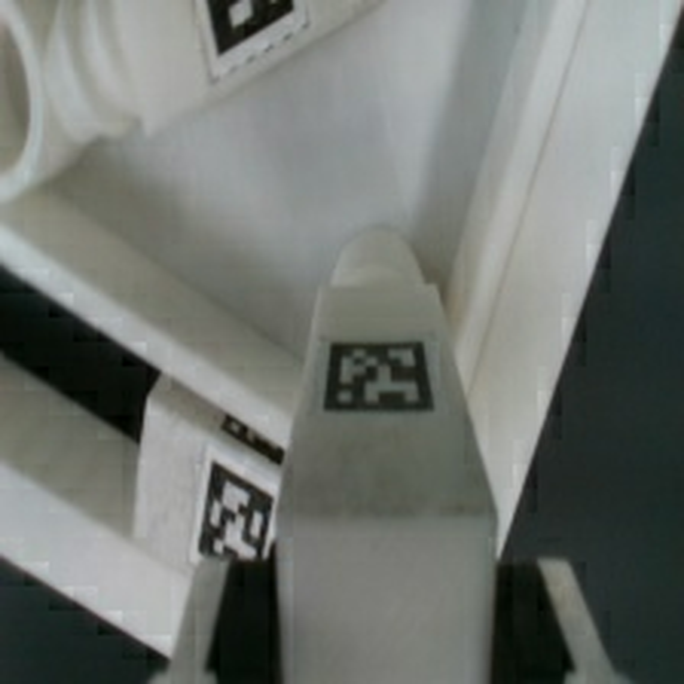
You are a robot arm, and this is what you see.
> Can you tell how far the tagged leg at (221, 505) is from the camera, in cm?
Approximately 14.7 cm.
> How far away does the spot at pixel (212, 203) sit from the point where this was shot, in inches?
Roughly 6.2 in from the viewpoint.
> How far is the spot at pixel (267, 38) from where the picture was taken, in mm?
119 mm or so.
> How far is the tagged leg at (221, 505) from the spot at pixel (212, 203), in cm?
That's roughly 5.5 cm.
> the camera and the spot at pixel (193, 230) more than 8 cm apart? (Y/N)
Y.
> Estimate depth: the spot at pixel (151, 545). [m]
Estimated at 0.151 m.
